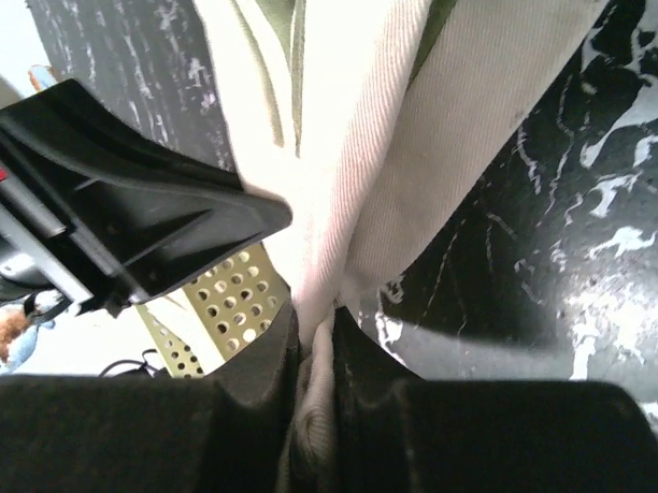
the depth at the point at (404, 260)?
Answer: About 15.4 cm.
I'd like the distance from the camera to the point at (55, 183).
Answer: About 17.0 cm.
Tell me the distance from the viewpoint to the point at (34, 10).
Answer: About 64.9 cm.
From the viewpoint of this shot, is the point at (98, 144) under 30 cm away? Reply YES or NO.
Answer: YES.
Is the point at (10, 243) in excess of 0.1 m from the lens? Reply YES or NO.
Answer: YES.
